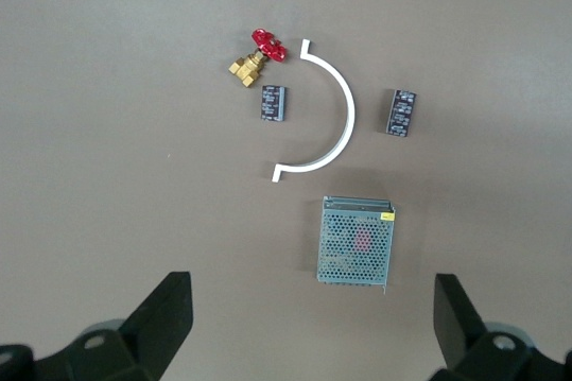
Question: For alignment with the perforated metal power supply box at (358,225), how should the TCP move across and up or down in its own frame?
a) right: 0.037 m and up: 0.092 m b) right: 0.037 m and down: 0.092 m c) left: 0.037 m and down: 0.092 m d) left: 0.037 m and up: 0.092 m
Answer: b

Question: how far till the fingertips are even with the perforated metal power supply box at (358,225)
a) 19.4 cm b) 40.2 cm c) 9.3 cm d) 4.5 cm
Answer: b

